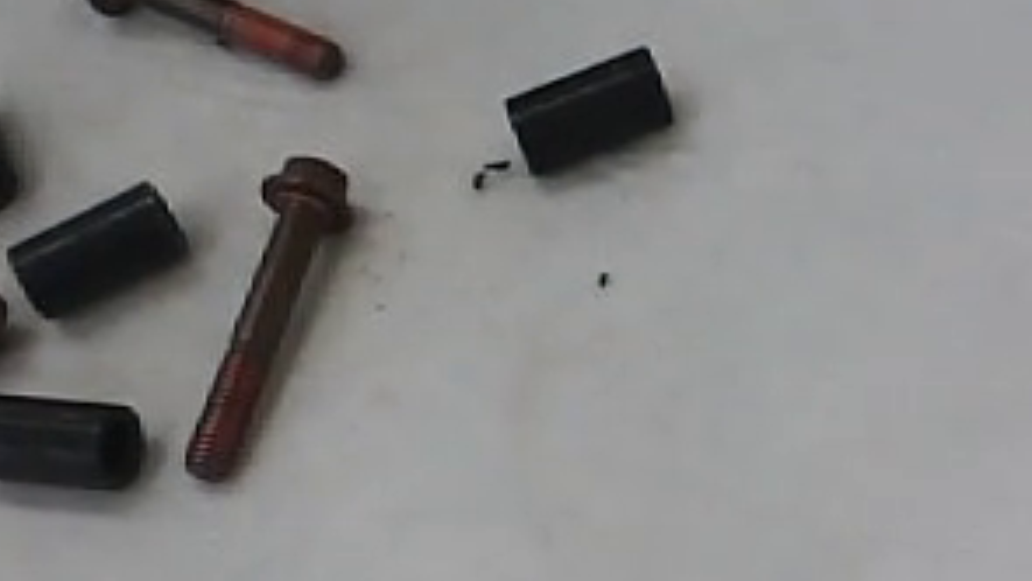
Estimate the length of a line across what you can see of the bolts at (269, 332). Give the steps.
Actual span ≈ 7.2 cm
Edge pixels: (228, 477), (318, 160)
Span in the image = √((318 - 228)² + (477 - 160)²) = 330 px
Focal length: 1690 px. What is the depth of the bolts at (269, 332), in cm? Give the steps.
Distance from the camera = focal length × actual span / span in the image = 1690 × 7.2 / 330 = 36.9 cm
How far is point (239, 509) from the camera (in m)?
0.350
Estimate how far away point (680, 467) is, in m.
0.338
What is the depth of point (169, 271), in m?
0.385
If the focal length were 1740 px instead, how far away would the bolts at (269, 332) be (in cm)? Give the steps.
Distance from the camera = focal length × actual span / span in the image = 1740 × 7.2 / 330 = 38.0 cm
